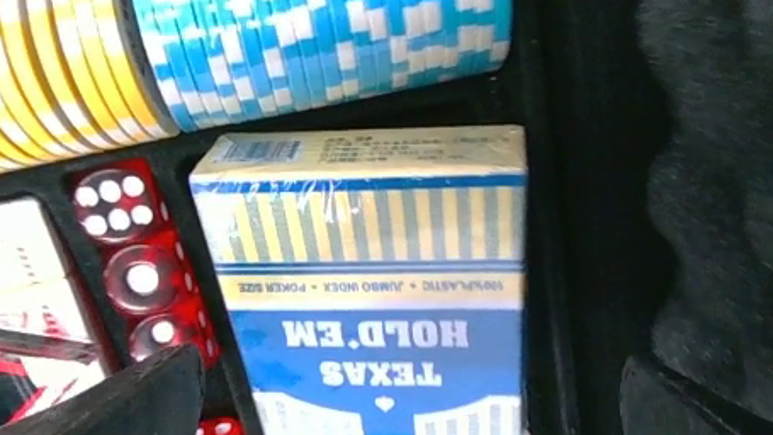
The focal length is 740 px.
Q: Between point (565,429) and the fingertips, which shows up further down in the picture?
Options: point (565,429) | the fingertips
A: point (565,429)
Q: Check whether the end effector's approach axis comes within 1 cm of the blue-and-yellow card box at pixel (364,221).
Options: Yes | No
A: No
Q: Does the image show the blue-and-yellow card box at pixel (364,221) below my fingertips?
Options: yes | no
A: no
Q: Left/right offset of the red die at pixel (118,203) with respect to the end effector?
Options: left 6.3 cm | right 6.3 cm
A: left 6.3 cm
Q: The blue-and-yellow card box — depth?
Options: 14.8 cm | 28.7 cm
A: 14.8 cm
